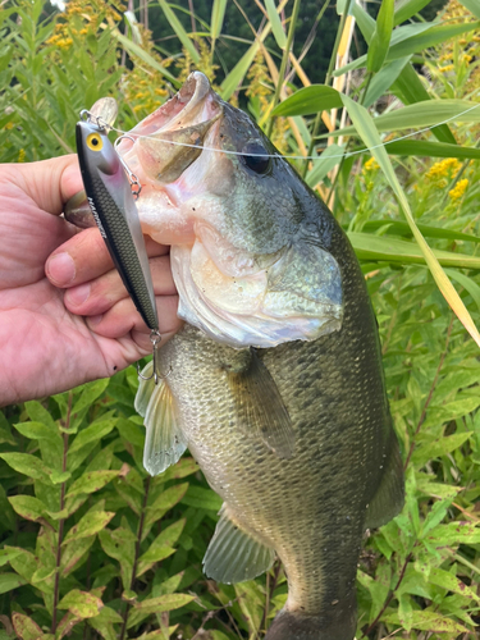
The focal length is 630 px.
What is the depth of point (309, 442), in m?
0.391
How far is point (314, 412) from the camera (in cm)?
38.5
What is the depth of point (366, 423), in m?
0.405
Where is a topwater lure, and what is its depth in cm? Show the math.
Location: (118, 216)
Endpoints: (85, 112), (156, 380)
Apparent size = √((156 - 85)² + (380 - 112)²) = 277 px
True size ≈ 13.0 cm
Depth = focal length · true size / apparent size = 630 · 13.0 / 277 = 29.6 cm
